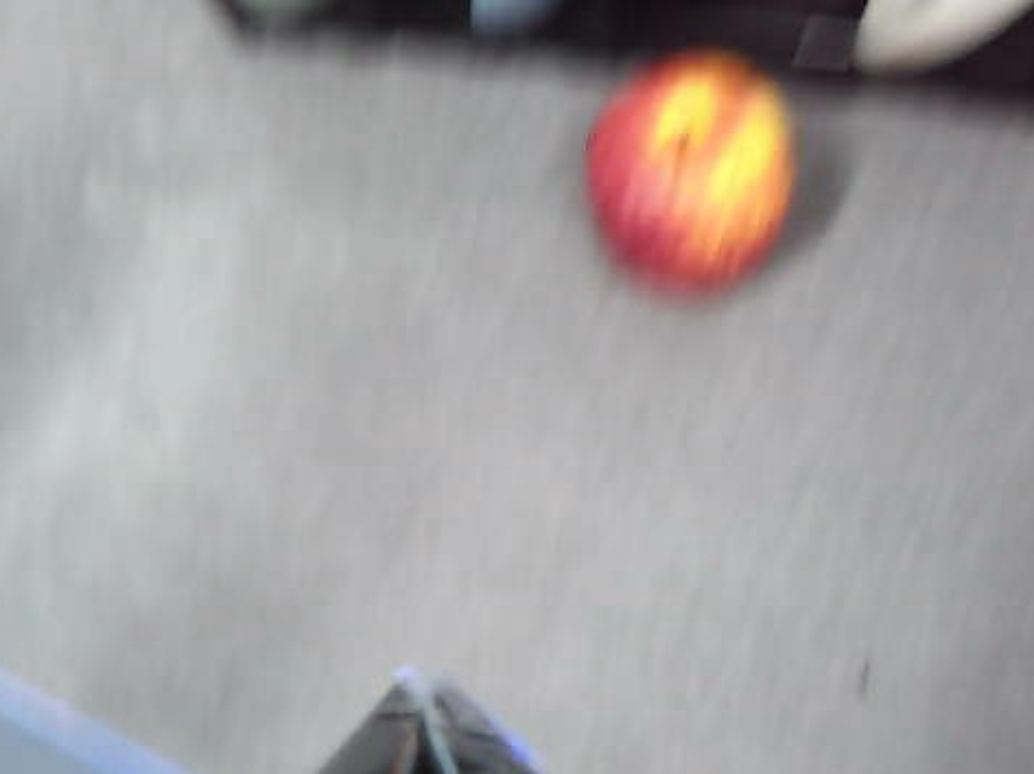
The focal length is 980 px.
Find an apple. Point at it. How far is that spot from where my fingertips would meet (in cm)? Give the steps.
Where the fingertips would meet: at (423, 705), depth: about 13.4 cm
Apple: at (694, 171), depth: about 32.9 cm
Ahead = object depth - fingertip depth = 32.9 - 13.4 = 19.5 cm
Right of the fingertips: about 9.0 cm
Down from the fingertips: about -14.0 cm
Distance = sqrt(ahead^2 + right^2 + down^2) = sqrt(19.5^2 + 9.0^2 + (-14.0)^2) = 25.6 cm
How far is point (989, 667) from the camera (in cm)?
30.0
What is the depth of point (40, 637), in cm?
42.6
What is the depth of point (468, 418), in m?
0.395
